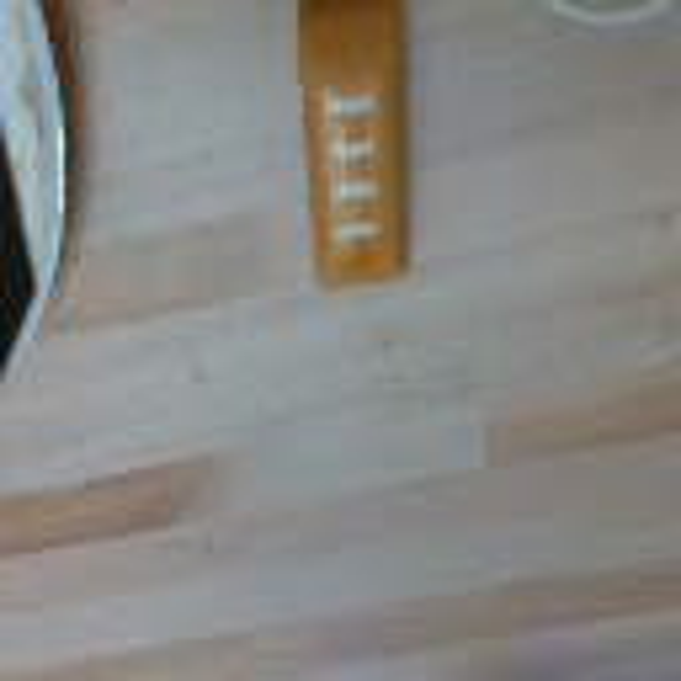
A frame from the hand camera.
- I'd like the distance from the camera to point (13, 50).
- 27.8cm
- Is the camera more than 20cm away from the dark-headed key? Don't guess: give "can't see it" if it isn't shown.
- can't see it
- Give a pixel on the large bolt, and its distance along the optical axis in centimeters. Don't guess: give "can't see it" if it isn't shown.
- can't see it
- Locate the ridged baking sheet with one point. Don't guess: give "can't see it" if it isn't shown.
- can't see it
- Does the orange packet fall at a range of less than 10cm from the camera? Don't guess: give "can't see it" if it isn't shown.
- No
